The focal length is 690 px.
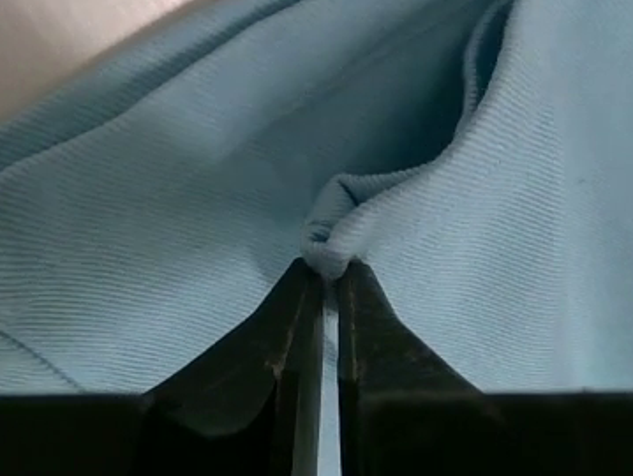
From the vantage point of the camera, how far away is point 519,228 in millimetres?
182

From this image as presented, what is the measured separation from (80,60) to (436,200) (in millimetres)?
79

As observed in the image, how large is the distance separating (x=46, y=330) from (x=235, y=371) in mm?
69

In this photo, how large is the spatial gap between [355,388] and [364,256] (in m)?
0.07

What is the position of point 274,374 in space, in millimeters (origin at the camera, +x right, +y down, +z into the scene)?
(-5, 17, 86)

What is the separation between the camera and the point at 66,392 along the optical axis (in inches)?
6.31

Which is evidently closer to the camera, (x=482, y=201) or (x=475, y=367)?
(x=482, y=201)

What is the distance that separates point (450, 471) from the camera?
0.03 metres

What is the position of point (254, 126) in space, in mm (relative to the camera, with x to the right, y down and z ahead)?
(-12, -23, 141)

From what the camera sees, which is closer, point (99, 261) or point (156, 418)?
point (156, 418)

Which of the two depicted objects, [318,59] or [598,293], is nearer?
[318,59]

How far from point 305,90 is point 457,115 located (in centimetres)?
4.1

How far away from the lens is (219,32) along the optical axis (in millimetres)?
126

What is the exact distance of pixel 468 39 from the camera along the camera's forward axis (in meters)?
0.15

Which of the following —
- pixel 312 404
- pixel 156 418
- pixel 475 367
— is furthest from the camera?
pixel 475 367

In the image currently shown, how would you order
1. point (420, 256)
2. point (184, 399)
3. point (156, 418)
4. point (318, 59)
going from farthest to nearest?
point (420, 256) → point (318, 59) → point (184, 399) → point (156, 418)

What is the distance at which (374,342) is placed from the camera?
0.10m

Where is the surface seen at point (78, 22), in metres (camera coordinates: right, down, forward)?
(-0.039, -0.035, 0.113)

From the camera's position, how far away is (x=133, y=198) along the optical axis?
136 mm

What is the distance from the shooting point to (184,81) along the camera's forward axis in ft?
0.41

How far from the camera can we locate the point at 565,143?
18.6cm

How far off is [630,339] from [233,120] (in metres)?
0.19

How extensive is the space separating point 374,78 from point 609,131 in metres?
0.09
